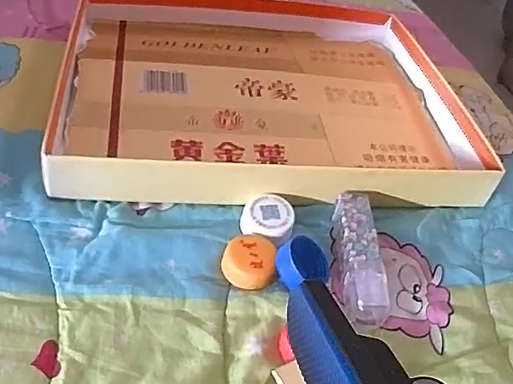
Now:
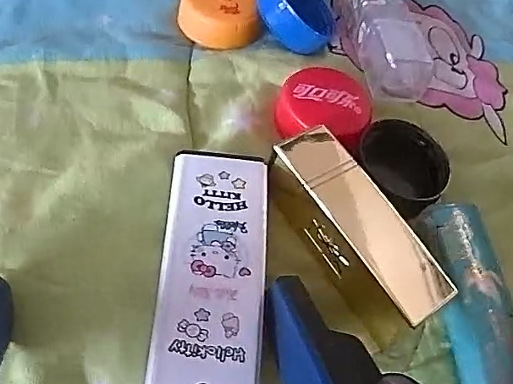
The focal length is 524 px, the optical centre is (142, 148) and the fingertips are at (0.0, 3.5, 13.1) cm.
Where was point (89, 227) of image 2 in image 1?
out of view
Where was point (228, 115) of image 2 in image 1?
[248, 341]
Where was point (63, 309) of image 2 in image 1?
out of view
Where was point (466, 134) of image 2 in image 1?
[412, 349]
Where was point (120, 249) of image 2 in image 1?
out of view
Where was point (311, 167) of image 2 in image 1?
[295, 382]
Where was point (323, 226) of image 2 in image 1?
out of view
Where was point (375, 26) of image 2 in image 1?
[354, 278]
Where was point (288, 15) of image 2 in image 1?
[294, 273]
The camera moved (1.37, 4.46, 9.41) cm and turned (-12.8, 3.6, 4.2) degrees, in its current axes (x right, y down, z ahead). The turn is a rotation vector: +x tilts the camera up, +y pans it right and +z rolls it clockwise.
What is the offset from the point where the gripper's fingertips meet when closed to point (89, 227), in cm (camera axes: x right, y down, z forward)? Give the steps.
Same point in image 1: out of view, so can't triangulate
Depth by eye ≈ 13.4 cm
Right of the camera = (x − centre x) × depth / focal length = (89 − 142) × 13.4 / 524 = -1.4 cm
Down from the camera = (y − centre y) × depth / focal length = (227 − 148) × 13.4 / 524 = 2.0 cm
Offset = (right, down, depth) − fingertips = (-1.4, 2.0, 13.4) − (0.0, 3.5, 13.1) = (-1.4, -1.5, 0.3) cm
Between the fingers? maybe
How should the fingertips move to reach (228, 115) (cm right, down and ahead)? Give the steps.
Same point in image 1: (248, 341)
Lens distortion: too large to triangulate
Depth by eye ≈ 16.0 cm
Right of the camera = (x − centre x) × depth / focal length = (228 − 142) × 16.0 / 524 = 2.6 cm
Down from the camera = (y − centre y) × depth / focal length = (115 − 148) × 16.0 / 524 = -1.0 cm
Offset = (right, down, depth) − fingertips = (2.6, -1.0, 16.0) − (0.0, 3.5, 13.1) = (2.6, -4.5, 2.9) cm
Between the fingers? no
